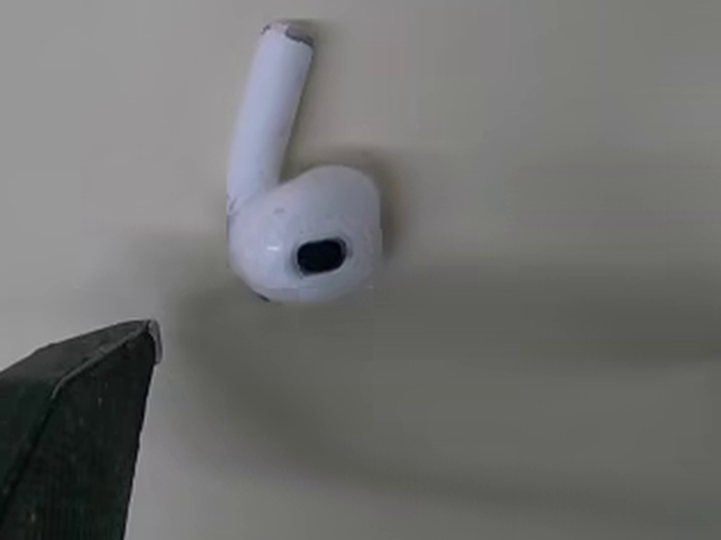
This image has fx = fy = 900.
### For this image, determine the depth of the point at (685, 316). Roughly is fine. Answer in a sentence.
The distance from the camera to the point at (685, 316) is 11 centimeters.

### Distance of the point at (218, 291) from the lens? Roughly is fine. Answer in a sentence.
The camera is separated from the point at (218, 291) by 11 centimeters.

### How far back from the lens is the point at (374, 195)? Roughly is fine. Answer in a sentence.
Relative to the camera, the point at (374, 195) sits at a depth of 11 centimeters.

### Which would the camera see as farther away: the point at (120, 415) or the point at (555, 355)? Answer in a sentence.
Of the point at (120, 415) and the point at (555, 355), the one farther from the camera is the point at (555, 355).

